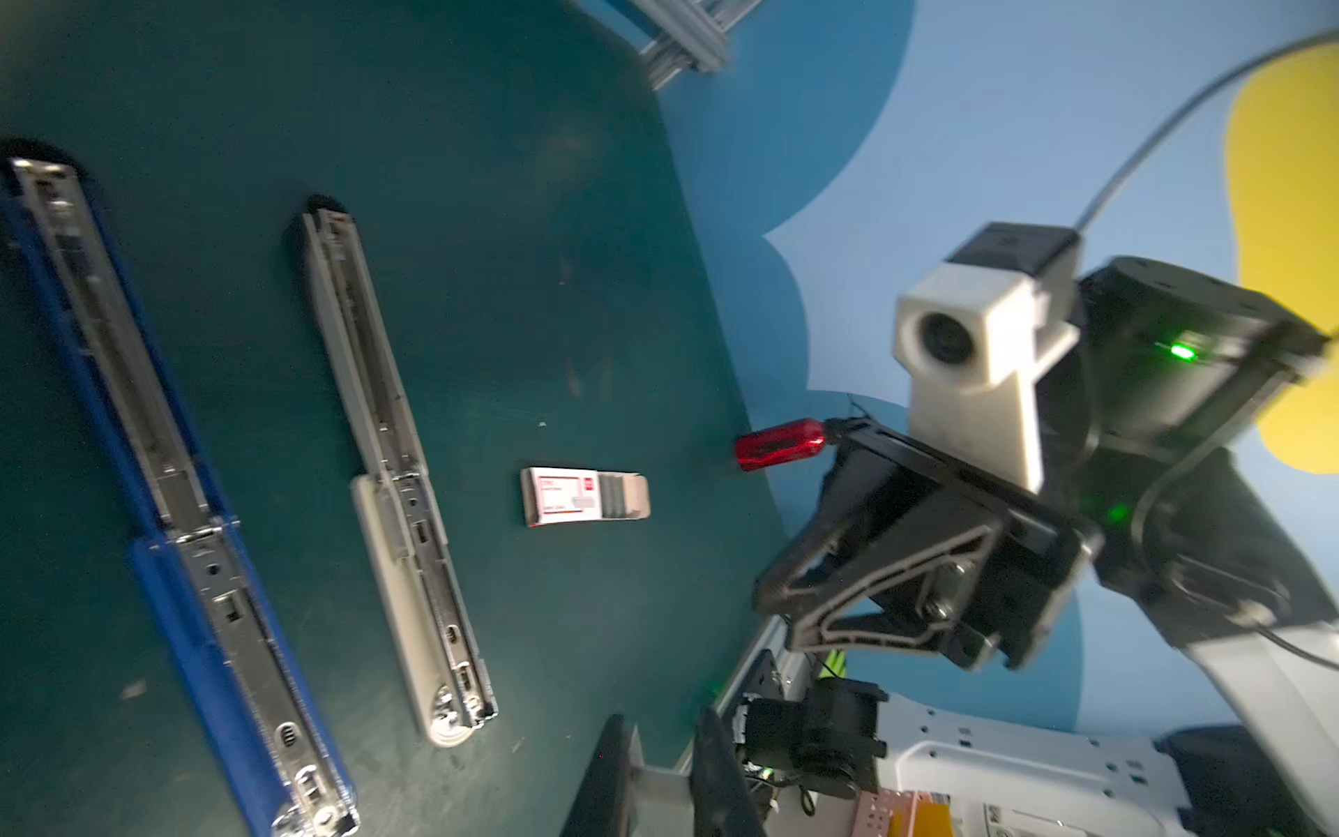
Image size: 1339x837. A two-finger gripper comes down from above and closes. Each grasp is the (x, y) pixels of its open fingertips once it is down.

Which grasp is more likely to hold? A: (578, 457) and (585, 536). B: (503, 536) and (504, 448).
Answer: A

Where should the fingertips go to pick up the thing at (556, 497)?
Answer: [[556, 452], [573, 538]]

